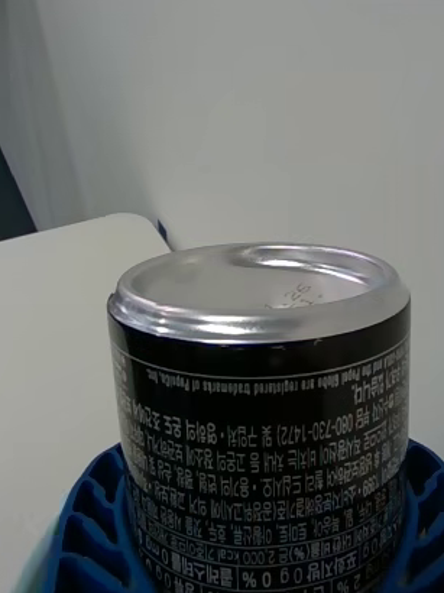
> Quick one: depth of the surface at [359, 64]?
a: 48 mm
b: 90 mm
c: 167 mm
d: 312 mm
d
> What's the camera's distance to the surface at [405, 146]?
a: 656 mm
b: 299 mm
b
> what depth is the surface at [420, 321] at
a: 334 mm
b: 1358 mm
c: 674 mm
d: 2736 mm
a
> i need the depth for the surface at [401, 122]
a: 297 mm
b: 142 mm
a
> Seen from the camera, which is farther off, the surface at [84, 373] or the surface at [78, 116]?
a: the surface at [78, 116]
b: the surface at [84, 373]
a
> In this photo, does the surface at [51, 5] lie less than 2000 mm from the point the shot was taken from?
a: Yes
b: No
a
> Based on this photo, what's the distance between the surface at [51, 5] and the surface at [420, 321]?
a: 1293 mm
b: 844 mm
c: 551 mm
b
